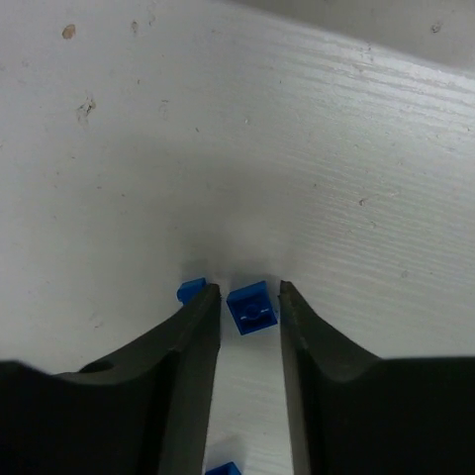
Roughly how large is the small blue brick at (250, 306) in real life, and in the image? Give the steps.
Real span ≈ 1.8 cm
Opposite edges: (244, 286), (258, 329)
Apparent span = sqrt((258 - 244)^2 + (329 - 286)^2) = 45 px
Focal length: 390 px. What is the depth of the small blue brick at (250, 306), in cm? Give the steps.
Depth = focal length * real span / apparent span = 390 * 1.8 / 45 = 15.6 cm
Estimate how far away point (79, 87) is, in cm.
14.4
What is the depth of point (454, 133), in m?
0.139
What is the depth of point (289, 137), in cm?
14.4
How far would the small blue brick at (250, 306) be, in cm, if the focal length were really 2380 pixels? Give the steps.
Depth = focal length * real span / apparent span = 2380 * 1.8 / 45 = 95.2 cm
